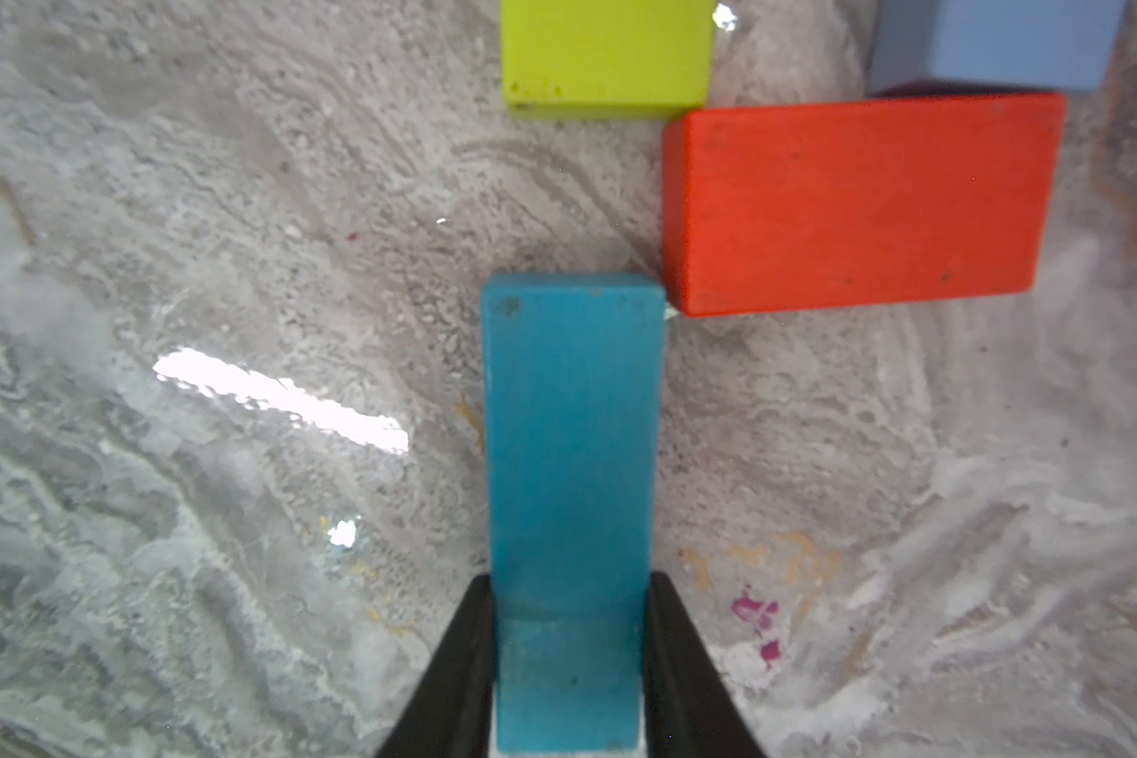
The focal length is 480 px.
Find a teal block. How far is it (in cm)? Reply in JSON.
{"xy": [570, 328], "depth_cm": 7.4}
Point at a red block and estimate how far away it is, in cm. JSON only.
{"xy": [870, 202], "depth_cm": 7.4}
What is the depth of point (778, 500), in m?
0.103
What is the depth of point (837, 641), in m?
0.114
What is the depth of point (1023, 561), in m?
0.112
